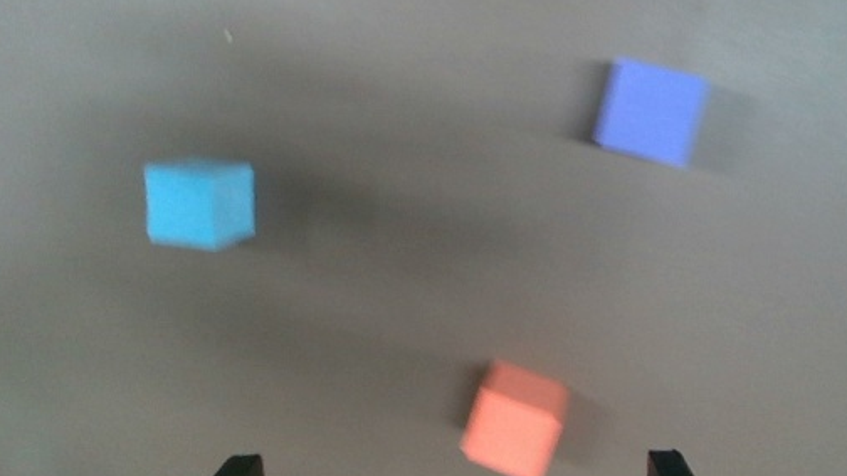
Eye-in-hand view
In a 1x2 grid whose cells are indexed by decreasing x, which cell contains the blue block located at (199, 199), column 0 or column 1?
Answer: column 1
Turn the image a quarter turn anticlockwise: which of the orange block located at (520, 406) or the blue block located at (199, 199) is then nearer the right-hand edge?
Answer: the orange block
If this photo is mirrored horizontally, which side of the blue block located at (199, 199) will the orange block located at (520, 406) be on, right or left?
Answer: left
